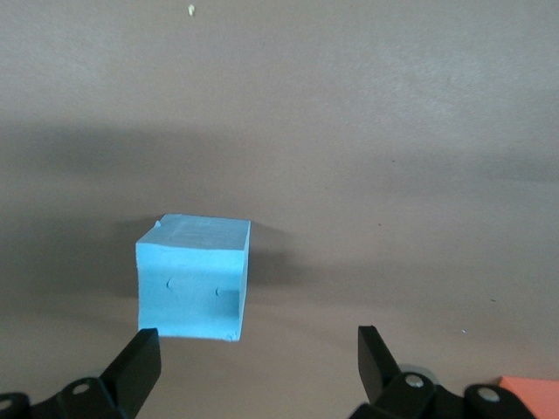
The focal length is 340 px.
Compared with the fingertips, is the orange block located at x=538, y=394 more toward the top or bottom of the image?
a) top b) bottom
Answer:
b)
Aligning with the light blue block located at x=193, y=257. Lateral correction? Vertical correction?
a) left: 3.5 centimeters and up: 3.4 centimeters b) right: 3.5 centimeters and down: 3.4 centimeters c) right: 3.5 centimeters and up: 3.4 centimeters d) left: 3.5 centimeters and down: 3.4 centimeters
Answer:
a)
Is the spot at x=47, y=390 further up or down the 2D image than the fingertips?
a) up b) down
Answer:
b)
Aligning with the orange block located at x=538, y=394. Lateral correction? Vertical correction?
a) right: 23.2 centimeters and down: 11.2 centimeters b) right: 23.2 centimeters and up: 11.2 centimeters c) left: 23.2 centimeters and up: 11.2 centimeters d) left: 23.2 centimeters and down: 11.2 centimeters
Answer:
a)
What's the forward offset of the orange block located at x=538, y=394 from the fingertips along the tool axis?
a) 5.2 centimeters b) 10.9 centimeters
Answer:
b)
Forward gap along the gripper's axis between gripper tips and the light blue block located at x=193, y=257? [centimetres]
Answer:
1.6 centimeters
